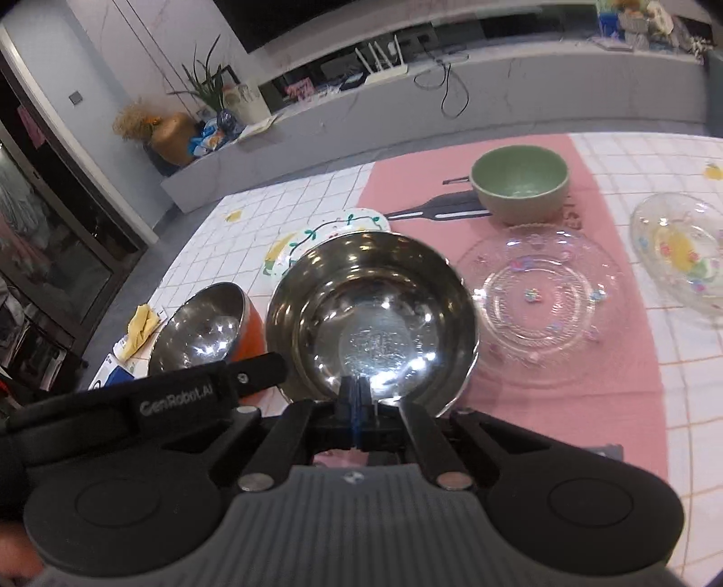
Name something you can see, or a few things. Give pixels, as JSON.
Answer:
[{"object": "clear glass plate", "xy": [542, 303]}]

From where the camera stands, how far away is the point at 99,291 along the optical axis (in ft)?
6.08

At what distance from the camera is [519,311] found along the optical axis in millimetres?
242

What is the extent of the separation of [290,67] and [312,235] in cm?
151.9

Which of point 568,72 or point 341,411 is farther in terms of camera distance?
point 568,72

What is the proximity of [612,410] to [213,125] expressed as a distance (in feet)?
6.90

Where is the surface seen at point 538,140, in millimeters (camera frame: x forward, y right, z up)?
(367, 244, 221)

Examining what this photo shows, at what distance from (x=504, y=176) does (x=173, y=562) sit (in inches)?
14.24

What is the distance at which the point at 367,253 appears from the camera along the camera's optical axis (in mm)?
208

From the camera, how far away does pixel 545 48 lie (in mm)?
886

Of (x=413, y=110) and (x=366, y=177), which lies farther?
(x=413, y=110)

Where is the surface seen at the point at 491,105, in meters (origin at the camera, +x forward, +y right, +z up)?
(1.102, 0.540, 0.794)

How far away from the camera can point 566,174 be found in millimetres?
243

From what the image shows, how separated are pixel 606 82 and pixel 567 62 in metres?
0.19

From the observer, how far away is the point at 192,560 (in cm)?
3.4

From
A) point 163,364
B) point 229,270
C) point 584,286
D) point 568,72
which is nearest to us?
point 584,286

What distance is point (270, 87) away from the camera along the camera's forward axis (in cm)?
150.9

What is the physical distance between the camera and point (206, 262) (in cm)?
52.0
